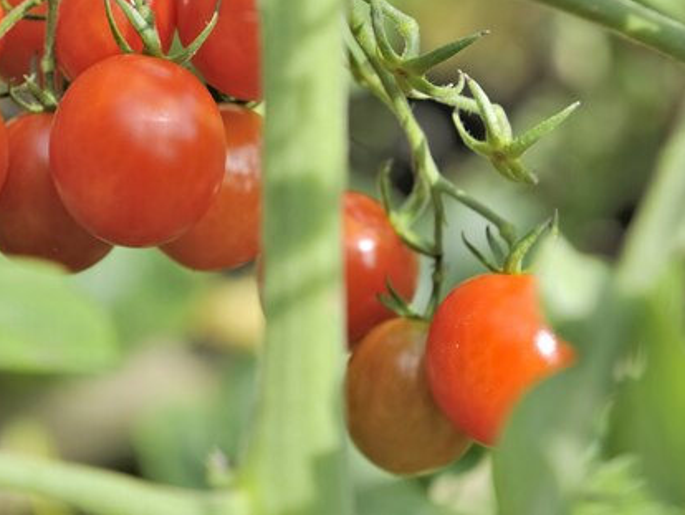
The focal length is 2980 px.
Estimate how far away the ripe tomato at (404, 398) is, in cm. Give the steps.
Endpoints: (374, 327), (428, 472)
True size ≈ 2.4 cm
Size in the image = √((428 - 374)² + (472 - 327)²) = 155 px
Depth = focal length · true size / size in the image = 2980 · 2.4 / 155 = 46.1 cm
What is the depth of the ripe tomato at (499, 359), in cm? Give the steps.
Endpoints: (538, 293), (434, 402)
True size ≈ 2.3 cm
Size in the image = √((538 - 434)² + (402 - 293)²) = 151 px
Depth = focal length · true size / size in the image = 2980 · 2.3 / 151 = 45.4 cm
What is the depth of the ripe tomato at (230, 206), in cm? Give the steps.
Endpoints: (261, 116), (197, 271)
True size ≈ 2.7 cm
Size in the image = √((261 - 197)² + (271 - 116)²) = 168 px
Depth = focal length · true size / size in the image = 2980 · 2.7 / 168 = 47.9 cm
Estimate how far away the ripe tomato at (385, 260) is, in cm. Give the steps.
Endpoints: (347, 190), (353, 346)
True size ≈ 2.5 cm
Size in the image = √((353 - 347)² + (346 - 190)²) = 156 px
Depth = focal length · true size / size in the image = 2980 · 2.5 / 156 = 47.8 cm
